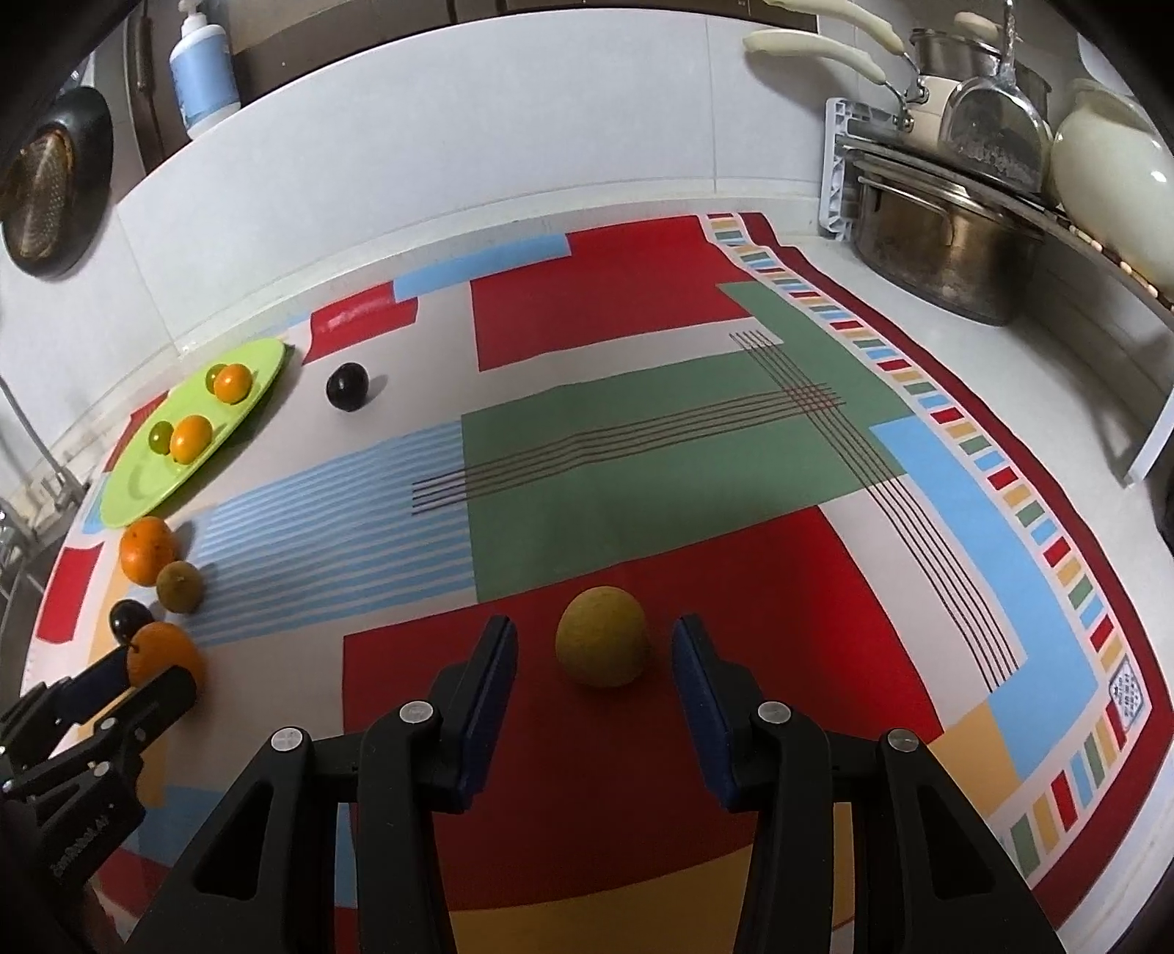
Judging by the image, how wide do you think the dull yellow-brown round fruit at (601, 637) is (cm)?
approx. 2.5 cm

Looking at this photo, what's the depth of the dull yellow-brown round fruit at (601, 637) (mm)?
approx. 116 mm

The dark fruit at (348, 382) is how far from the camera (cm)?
approx. 22.9 cm

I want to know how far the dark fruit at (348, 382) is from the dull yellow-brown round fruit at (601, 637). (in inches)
approx. 8.4 in

